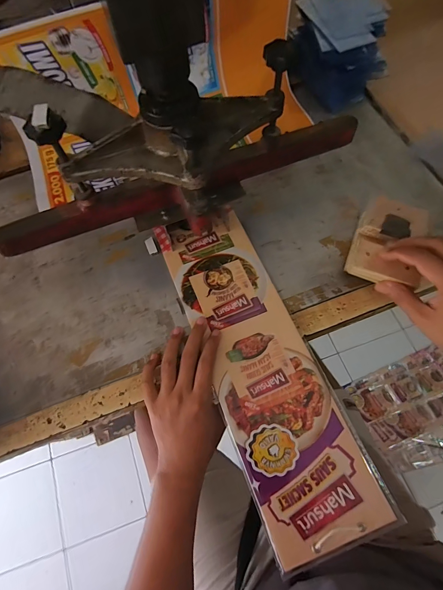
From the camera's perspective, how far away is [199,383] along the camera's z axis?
1.143 feet

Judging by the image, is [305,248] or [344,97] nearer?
[305,248]

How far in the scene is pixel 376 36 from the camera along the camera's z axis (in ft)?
1.655

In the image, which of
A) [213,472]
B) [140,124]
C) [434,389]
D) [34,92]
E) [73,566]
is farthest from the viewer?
[434,389]

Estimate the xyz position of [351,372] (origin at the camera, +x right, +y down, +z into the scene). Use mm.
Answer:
(548, 334, 1292)

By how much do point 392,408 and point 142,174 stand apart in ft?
4.135

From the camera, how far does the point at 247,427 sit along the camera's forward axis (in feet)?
1.126

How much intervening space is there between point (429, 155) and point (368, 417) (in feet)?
3.248

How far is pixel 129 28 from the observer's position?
0.807ft

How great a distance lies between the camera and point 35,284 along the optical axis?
0.438 m

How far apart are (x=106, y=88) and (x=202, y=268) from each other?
1.187 feet

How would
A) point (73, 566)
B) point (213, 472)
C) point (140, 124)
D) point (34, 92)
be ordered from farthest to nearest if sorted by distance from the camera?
point (73, 566) > point (213, 472) > point (34, 92) > point (140, 124)

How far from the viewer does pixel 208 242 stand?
0.458m

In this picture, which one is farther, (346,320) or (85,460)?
(85,460)

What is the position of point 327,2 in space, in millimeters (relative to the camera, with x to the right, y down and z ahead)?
(175, -481, 556)

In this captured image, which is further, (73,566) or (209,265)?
(73,566)

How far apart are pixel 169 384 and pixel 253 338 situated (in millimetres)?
118

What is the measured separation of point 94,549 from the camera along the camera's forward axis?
1047 millimetres

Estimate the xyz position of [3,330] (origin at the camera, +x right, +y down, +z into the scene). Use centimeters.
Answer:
(-29.0, 4.9, 40.3)

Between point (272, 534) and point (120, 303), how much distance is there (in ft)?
1.063

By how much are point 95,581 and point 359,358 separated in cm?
130.5

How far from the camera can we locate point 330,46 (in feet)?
1.671

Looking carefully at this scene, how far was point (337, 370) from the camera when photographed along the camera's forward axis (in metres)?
1.300
